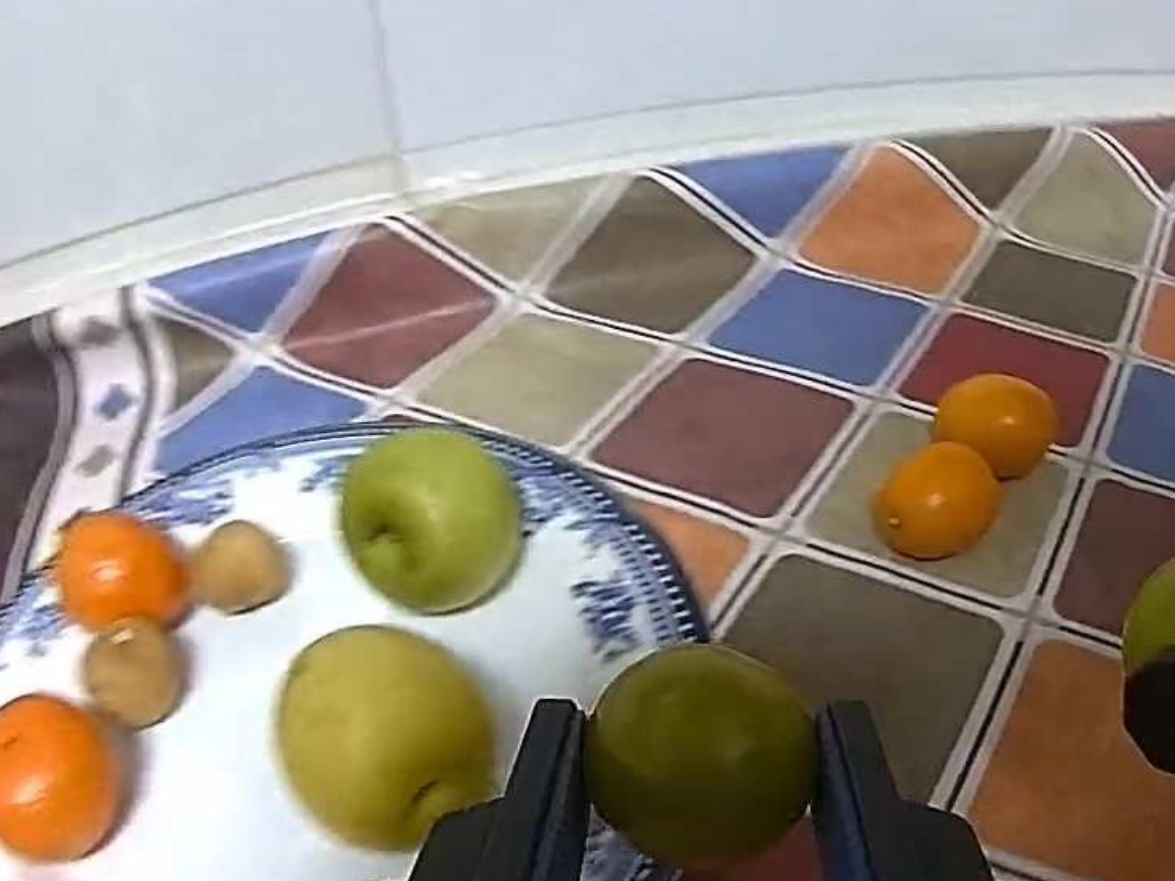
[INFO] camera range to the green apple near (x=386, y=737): 18.4cm.
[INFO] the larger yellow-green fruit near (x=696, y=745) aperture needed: 2.7cm.
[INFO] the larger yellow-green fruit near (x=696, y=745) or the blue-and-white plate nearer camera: The larger yellow-green fruit.
